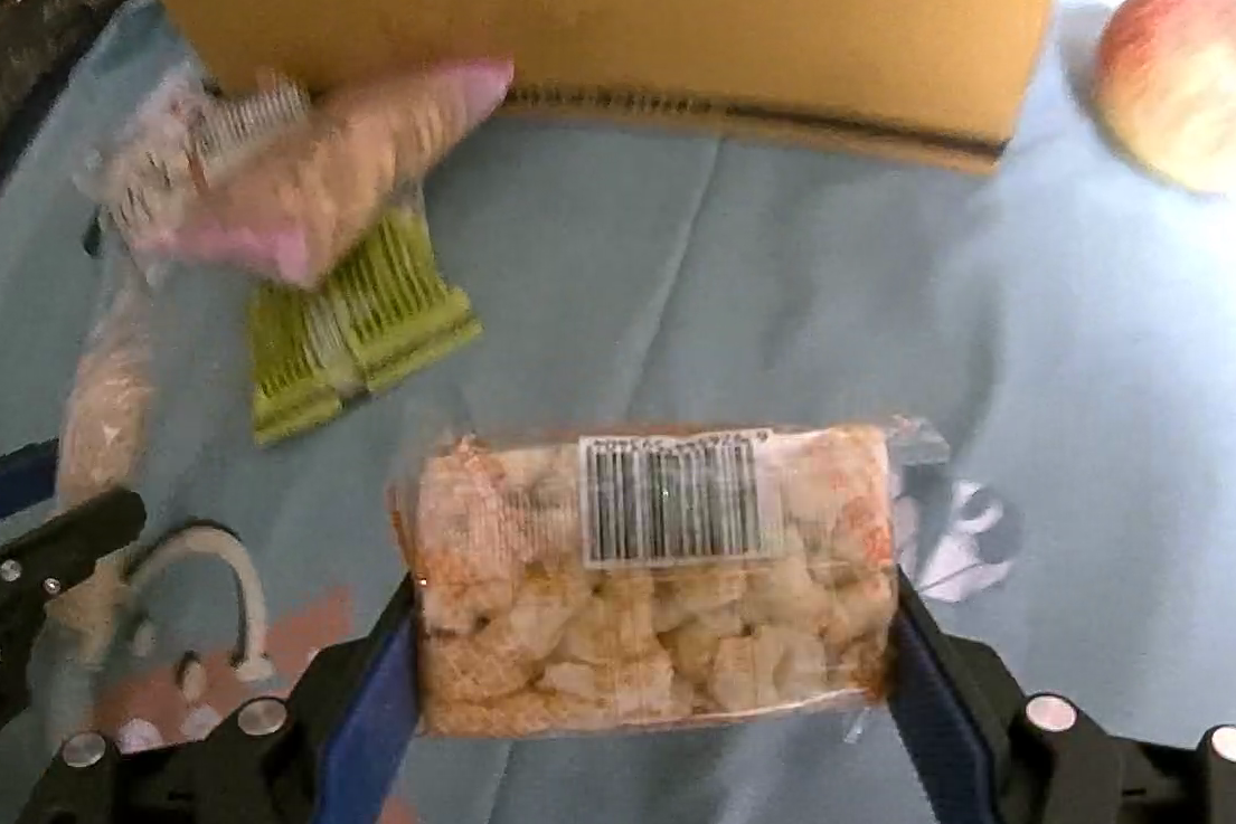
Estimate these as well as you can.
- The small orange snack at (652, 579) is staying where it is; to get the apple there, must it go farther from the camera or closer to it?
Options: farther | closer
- closer
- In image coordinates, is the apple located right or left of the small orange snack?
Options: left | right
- right
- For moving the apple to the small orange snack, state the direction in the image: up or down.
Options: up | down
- down
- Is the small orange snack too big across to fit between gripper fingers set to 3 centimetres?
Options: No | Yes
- Yes
